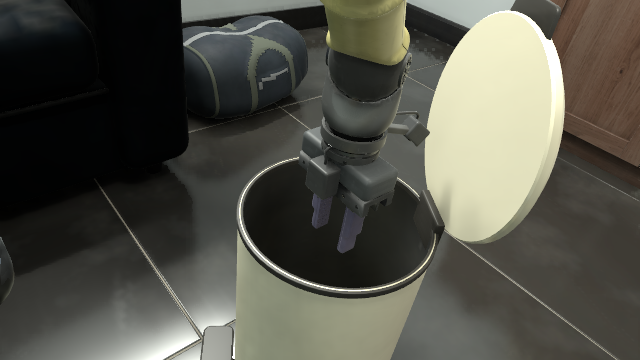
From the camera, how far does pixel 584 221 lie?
117.7 cm

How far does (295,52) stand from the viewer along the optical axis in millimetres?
1402

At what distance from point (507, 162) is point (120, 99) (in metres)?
0.754

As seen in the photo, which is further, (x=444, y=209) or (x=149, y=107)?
(x=149, y=107)

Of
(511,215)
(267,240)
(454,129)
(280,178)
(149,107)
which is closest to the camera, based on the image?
(511,215)

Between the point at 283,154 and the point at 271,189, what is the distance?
619 millimetres

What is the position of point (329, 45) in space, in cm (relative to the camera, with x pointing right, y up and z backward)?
(0.8, 11.8, -39.6)

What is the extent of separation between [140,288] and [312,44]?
1.366 metres

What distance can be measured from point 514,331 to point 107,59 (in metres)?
0.936

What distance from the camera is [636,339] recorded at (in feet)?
2.929

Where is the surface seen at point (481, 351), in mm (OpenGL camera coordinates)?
(297, -315, -826)

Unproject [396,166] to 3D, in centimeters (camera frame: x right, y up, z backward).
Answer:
(21.6, 3.8, -126.8)

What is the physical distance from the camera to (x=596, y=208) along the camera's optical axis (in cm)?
123.0

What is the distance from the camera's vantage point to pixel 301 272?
793 mm

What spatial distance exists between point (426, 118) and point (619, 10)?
1.962ft

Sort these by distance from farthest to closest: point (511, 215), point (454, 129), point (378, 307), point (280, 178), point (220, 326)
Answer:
point (220, 326) → point (280, 178) → point (454, 129) → point (378, 307) → point (511, 215)

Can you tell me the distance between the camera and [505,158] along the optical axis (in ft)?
1.421

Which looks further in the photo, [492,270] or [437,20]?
[437,20]

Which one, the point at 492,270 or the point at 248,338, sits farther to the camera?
the point at 492,270

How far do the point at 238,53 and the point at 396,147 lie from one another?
1.739ft

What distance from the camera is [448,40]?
2136 millimetres

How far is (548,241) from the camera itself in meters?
1.095

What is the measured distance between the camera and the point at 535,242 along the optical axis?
3.563ft
